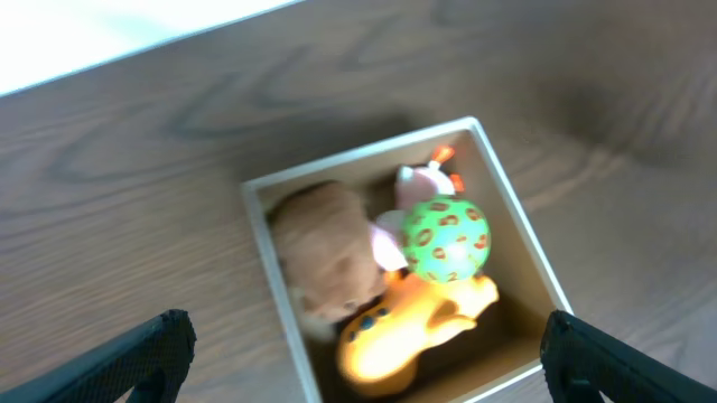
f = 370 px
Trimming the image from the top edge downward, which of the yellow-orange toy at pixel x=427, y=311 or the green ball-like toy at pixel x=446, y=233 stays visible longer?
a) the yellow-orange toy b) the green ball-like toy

a)

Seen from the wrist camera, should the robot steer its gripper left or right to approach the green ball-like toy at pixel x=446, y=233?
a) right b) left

a)

